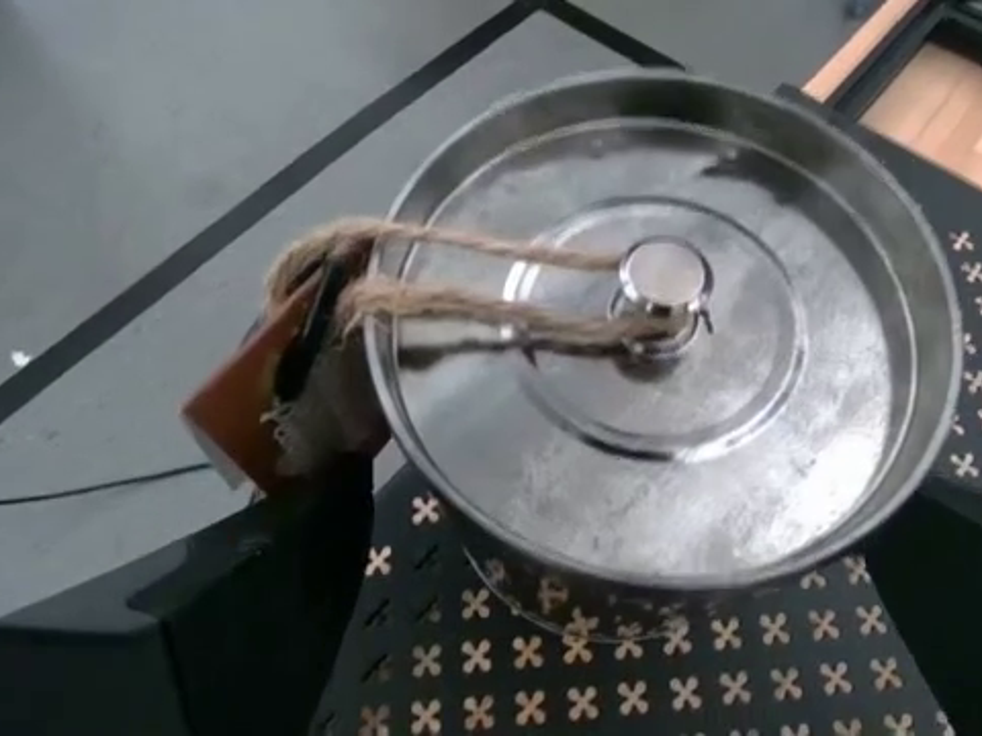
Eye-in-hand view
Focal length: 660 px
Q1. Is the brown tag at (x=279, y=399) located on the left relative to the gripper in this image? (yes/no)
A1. Yes.

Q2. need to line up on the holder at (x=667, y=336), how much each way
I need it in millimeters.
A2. Right 5 mm, up 29 mm.

